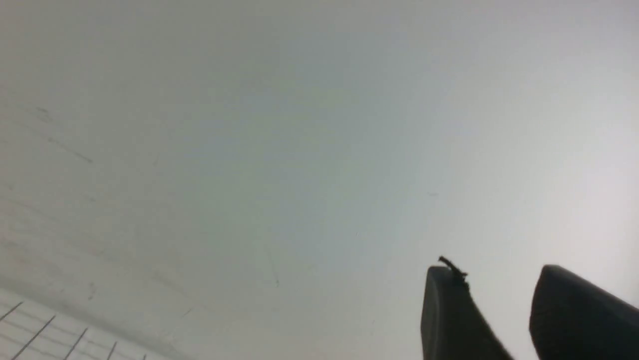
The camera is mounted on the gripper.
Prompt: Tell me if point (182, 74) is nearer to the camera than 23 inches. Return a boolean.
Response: true

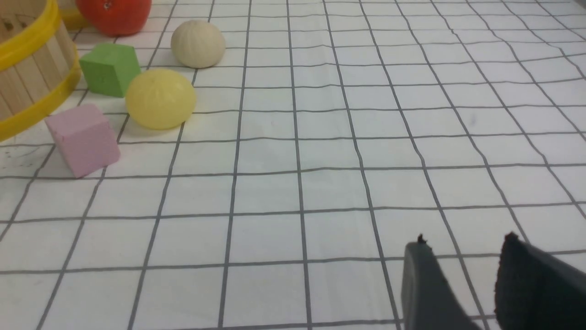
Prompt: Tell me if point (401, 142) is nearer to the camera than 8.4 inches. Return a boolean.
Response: false

